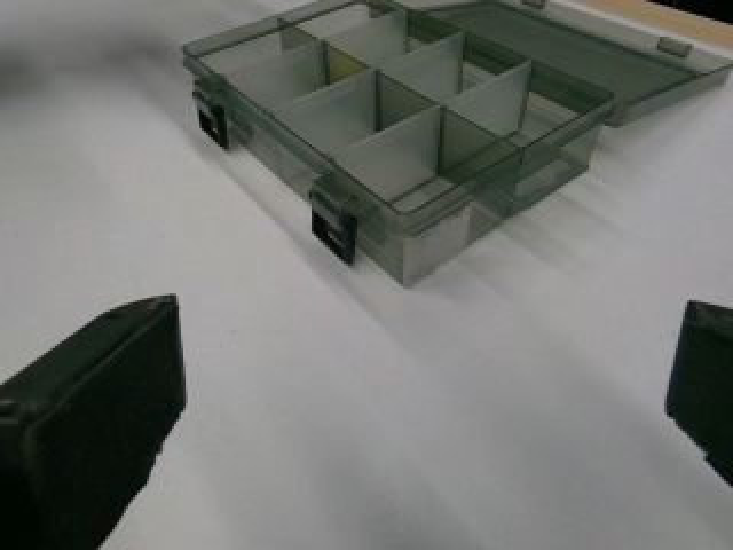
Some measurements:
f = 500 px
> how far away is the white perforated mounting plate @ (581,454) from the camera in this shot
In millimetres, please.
no white perforated mounting plate visible
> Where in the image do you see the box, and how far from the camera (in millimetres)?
(406,104), 246 millimetres
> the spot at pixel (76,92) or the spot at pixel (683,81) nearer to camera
spot at pixel (683,81)
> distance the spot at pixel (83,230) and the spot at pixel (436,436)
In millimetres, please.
199
